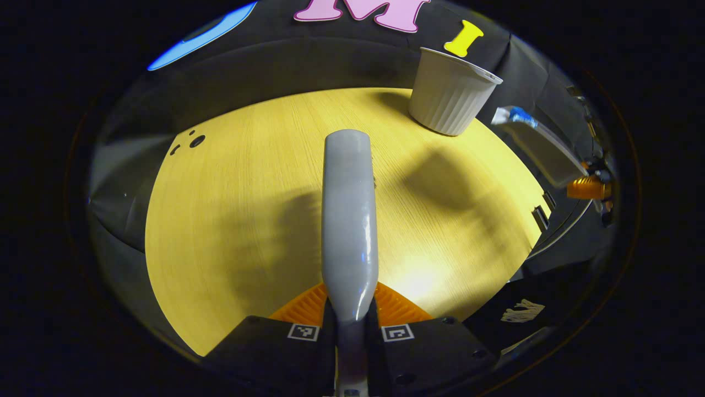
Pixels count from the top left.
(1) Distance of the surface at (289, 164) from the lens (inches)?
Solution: The camera is 11.7 in from the surface at (289, 164).
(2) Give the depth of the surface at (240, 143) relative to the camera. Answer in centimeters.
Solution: The depth is 32.5 cm.
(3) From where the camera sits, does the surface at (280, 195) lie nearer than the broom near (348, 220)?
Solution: no
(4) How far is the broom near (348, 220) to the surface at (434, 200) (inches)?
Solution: Around 8.7 in.
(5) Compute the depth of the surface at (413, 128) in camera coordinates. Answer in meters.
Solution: Somewhere near 0.388 m.
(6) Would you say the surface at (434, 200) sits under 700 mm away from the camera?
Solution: yes
